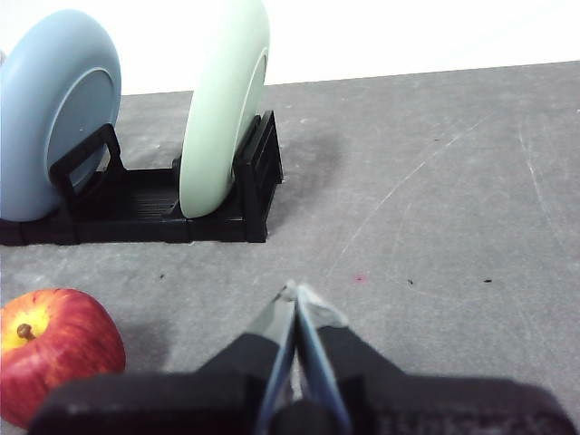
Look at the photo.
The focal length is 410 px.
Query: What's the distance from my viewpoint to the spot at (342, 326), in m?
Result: ~0.100 m
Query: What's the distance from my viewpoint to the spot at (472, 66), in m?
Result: ~0.706 m
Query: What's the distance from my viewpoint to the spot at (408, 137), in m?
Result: ~0.505 m
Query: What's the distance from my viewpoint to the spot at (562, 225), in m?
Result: ~0.333 m
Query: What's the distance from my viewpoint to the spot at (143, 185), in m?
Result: ~0.461 m
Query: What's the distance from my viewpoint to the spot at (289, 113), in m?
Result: ~0.621 m
